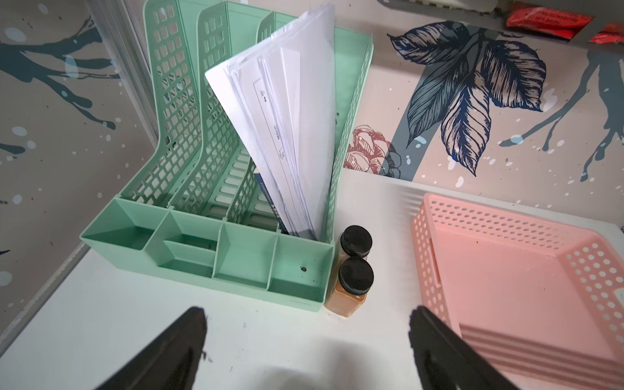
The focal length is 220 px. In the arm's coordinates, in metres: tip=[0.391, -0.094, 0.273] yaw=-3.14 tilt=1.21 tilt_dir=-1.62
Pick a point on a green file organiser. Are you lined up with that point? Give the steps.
Green file organiser: pixel (209, 256)
Spot straight below the gripper: (279, 372)
Gap right in the picture ≈ -0.117 m
Gap up in the picture ≈ 0.124 m
Picture right, in the arm's axes = (cos(yaw), sin(yaw)) = (cos(-3.14), sin(-3.14)) = (-1.000, -0.002)
Picture up, in the arm's axes = (-sin(yaw), cos(yaw)) = (0.002, -1.000)
Move = gap right × picture right + gap up × picture up = -0.117 × (-1.000, -0.002) + 0.124 × (0.002, -1.000) = (0.117, -0.124) m
New position = tip + move = (0.391, -0.094) + (0.117, -0.124) = (0.508, -0.218) m
Distance to move = √(0.117² + (-0.124)²) = 0.170 m
Lined up (within 0.02 m)? 0.170 ≥ 0.02, so no
